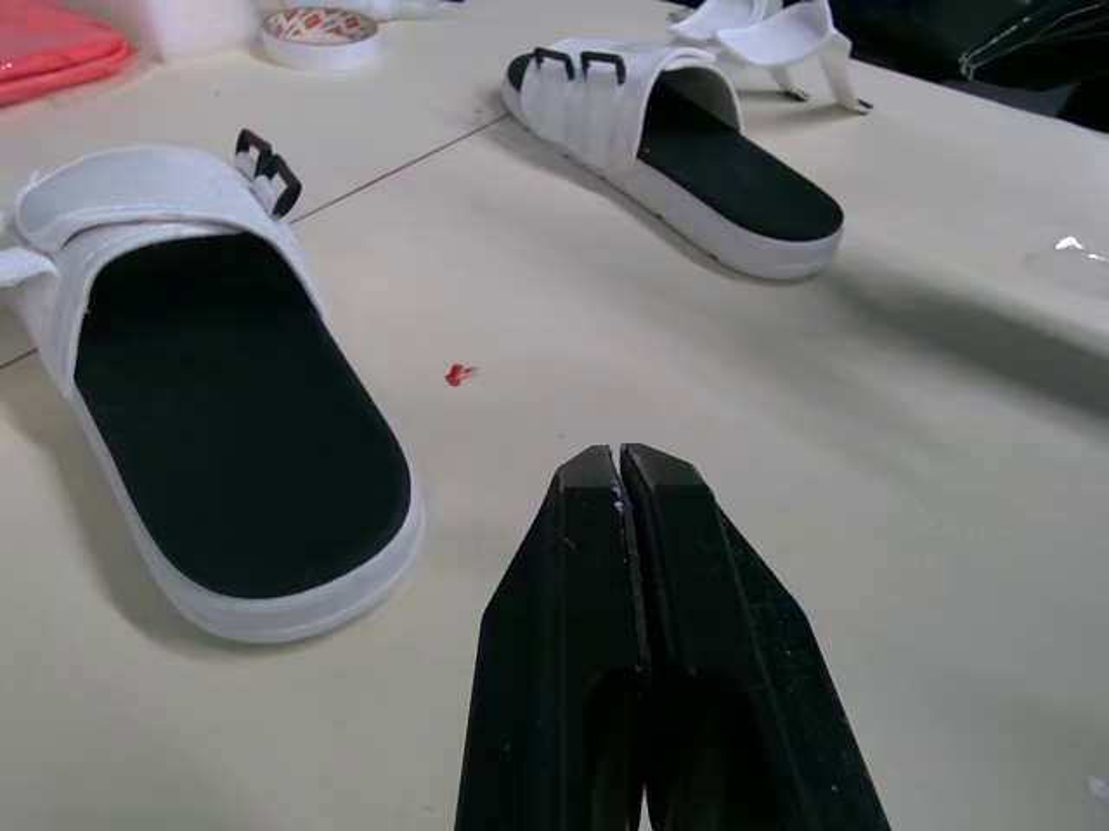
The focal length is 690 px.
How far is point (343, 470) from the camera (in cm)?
20.5
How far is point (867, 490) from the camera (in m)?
0.250
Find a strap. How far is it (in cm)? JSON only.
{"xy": [586, 87], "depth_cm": 38.1}
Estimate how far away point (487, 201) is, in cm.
36.4
